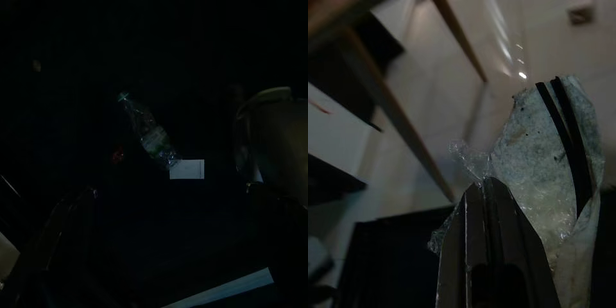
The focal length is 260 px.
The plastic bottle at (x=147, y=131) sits 0.561m from the camera.
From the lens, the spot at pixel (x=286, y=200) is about 0.085m away.
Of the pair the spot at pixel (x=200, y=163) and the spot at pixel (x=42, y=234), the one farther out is the spot at pixel (x=200, y=163).
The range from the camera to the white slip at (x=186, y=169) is 0.589m.
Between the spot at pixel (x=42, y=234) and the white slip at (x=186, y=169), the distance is 0.523m.
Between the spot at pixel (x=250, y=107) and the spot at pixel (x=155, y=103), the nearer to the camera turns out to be the spot at pixel (x=250, y=107).
